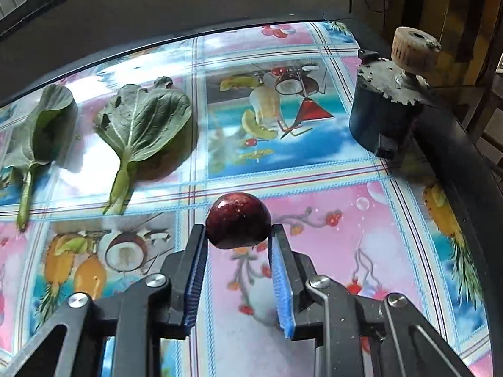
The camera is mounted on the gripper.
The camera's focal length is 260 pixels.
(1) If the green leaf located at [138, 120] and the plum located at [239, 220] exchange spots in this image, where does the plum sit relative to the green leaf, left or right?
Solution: left
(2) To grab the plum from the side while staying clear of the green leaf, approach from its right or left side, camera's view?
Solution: right
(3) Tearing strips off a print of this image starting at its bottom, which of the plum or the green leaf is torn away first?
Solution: the plum
